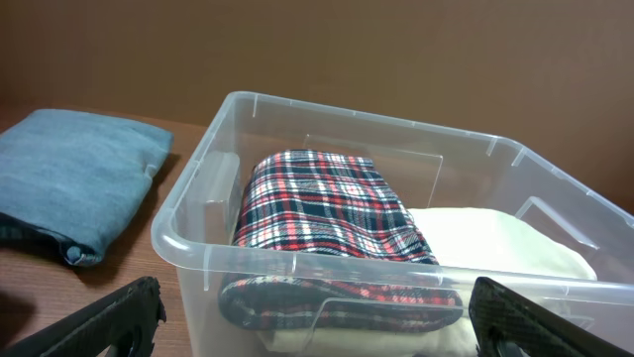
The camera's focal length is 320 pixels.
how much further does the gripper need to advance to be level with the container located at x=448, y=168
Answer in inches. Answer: 13.1 in
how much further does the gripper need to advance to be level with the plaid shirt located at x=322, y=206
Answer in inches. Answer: 7.0 in
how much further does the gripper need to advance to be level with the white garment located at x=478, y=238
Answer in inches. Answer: 8.5 in
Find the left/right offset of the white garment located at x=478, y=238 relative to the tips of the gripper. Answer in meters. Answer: 0.175 m right
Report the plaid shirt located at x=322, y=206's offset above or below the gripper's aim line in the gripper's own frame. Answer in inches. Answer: 3.0 in down
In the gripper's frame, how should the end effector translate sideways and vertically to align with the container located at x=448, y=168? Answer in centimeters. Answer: 17.7 cm right, 10.8 cm down
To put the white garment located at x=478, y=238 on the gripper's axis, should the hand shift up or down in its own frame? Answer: down
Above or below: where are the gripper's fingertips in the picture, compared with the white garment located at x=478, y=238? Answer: below
